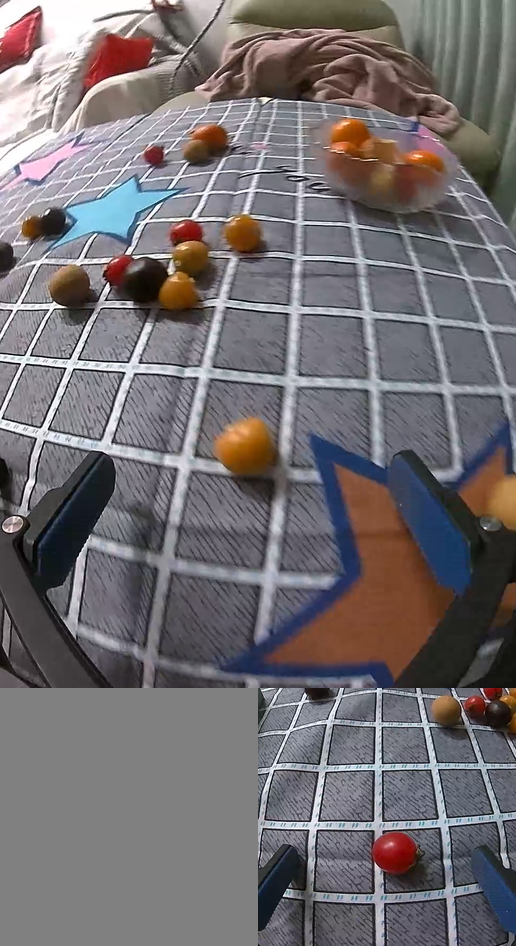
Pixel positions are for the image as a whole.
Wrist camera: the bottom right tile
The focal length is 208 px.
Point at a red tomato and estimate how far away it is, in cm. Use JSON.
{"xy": [395, 853], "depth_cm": 9.6}
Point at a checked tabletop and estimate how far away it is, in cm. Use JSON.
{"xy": [348, 759], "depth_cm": 14.8}
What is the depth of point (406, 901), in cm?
9.9
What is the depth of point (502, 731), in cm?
16.6
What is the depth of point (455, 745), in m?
0.156
